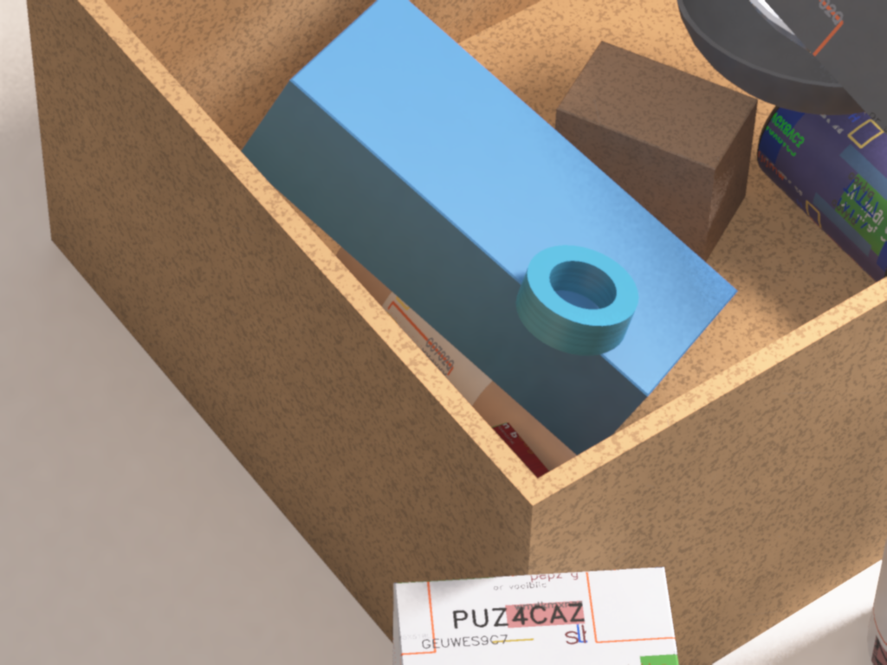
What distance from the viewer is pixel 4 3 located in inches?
75.77

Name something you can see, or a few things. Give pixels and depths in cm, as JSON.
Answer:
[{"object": "box", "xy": [663, 140], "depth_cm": 176.5}]

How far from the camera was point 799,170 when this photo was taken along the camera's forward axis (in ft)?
5.88

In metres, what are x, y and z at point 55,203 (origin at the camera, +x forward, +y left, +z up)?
(1.787, 0.196, 0.065)

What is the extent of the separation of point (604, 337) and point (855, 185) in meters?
0.23

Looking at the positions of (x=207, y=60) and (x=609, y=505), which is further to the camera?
(x=207, y=60)

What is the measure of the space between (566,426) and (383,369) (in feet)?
0.56

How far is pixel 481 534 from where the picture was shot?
1.51m

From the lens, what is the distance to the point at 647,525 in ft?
5.01

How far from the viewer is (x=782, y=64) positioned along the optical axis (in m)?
1.79

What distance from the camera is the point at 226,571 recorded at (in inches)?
66.66

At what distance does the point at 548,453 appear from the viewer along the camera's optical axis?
5.506 ft

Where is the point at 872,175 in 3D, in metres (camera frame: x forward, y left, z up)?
(1.764, -0.214, 0.078)

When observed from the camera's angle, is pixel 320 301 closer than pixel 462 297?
Yes

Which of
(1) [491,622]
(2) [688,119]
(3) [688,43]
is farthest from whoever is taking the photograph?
(3) [688,43]

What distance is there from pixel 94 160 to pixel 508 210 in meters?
0.21

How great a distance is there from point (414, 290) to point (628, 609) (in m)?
0.26

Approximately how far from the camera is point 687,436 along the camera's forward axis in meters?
1.49
